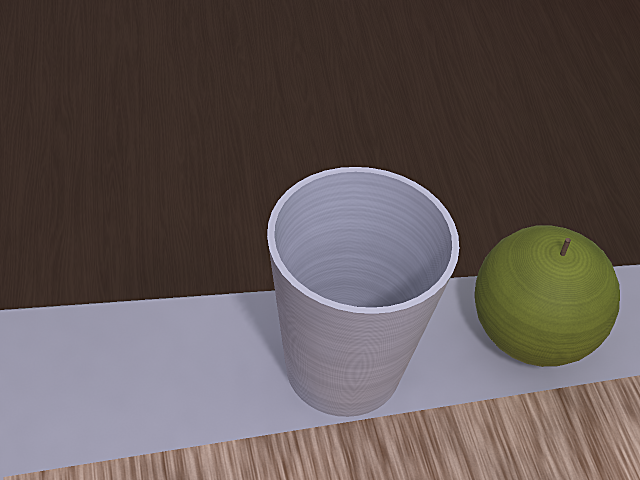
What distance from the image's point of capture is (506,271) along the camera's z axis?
0.481 metres

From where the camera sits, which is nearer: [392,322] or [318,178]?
[392,322]

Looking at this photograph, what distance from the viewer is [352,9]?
2062 millimetres

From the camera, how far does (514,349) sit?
487mm

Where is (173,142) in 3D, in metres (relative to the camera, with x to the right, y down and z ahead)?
(-0.256, -0.170, 1.781)

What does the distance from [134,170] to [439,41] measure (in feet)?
2.223

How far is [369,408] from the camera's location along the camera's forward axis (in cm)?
48.5

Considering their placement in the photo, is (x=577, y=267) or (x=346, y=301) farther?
(x=346, y=301)

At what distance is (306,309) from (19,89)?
1552 mm

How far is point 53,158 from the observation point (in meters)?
1.736

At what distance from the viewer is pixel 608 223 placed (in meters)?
1.727

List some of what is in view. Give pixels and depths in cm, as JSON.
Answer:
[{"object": "cup", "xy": [356, 264], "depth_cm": 49.3}]

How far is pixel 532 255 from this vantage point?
0.479 metres

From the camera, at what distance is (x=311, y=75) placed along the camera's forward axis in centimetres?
192.2

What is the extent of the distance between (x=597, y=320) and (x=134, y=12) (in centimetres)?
168.2

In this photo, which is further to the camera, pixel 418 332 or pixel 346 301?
pixel 346 301

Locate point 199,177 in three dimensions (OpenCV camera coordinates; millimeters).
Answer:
(-205, -106, 1731)

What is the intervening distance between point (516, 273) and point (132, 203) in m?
1.273
